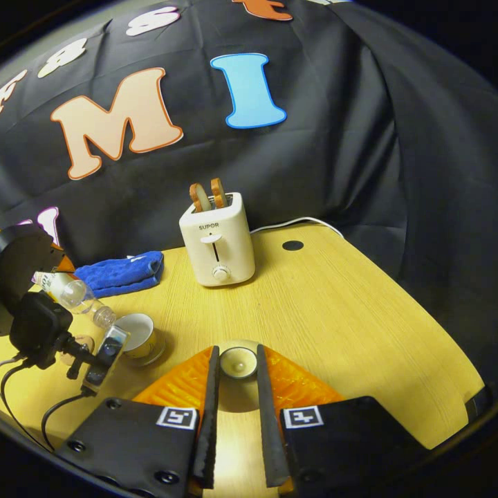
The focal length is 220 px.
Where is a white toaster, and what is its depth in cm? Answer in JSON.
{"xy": [214, 229], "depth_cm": 38.6}
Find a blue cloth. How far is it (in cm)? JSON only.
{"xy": [113, 277], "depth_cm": 51.6}
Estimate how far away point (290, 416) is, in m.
0.063
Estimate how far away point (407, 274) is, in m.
0.577
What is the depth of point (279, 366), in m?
0.113
